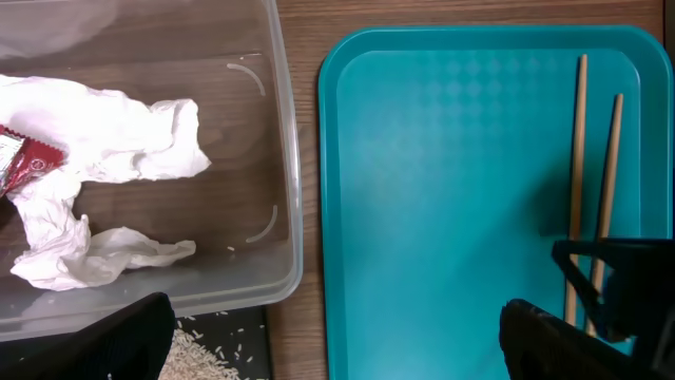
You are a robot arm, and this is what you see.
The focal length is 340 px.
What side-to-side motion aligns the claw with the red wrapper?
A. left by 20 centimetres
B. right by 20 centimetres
A
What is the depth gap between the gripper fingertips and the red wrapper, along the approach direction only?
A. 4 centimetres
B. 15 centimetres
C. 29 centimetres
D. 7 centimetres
B
